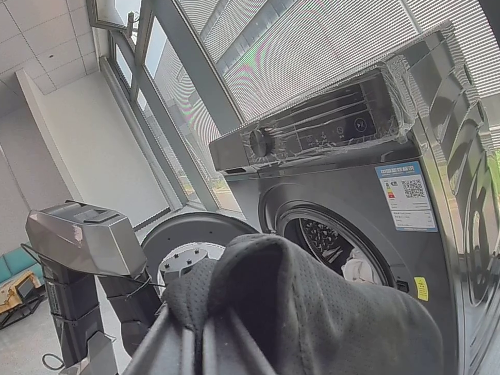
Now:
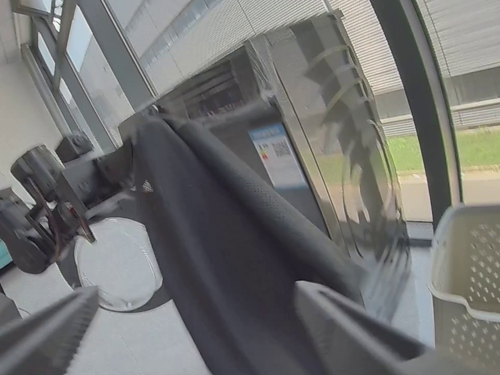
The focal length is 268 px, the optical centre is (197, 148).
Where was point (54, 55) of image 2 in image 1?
[131, 67]
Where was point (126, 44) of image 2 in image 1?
[205, 55]
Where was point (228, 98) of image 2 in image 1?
[356, 130]
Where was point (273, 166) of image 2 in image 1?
[400, 206]
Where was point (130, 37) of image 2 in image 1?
[207, 49]
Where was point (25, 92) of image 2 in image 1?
[103, 102]
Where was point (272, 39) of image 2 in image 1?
[405, 62]
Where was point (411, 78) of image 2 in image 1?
out of view
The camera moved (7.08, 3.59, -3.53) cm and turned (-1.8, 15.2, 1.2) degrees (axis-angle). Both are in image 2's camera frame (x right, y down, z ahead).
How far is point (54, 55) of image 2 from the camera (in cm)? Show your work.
Same point in image 1: (131, 67)
Lens distortion: too large to triangulate
Estimated depth ≈ 301.6 cm
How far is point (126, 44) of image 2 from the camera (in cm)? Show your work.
Same point in image 1: (205, 55)
Lens distortion: too large to triangulate
Estimated depth ≈ 166.1 cm
